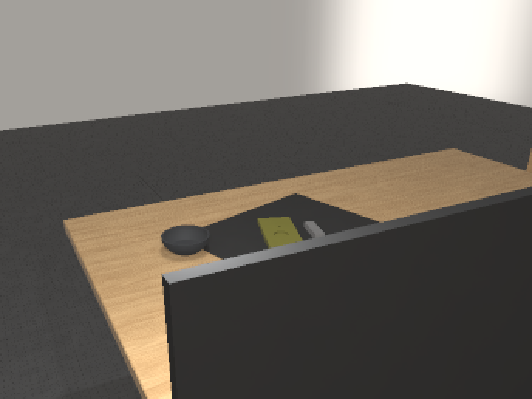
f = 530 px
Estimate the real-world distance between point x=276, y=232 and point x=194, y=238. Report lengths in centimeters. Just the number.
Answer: 18.9
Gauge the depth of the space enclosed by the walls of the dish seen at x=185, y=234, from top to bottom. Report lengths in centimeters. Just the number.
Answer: 2.9
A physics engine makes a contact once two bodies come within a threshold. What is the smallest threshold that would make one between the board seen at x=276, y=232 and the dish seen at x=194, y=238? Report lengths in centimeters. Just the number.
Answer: 12.9
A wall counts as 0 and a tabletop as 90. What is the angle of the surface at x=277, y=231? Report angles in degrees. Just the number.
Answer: 88
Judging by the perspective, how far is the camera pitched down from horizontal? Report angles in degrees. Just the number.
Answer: 21
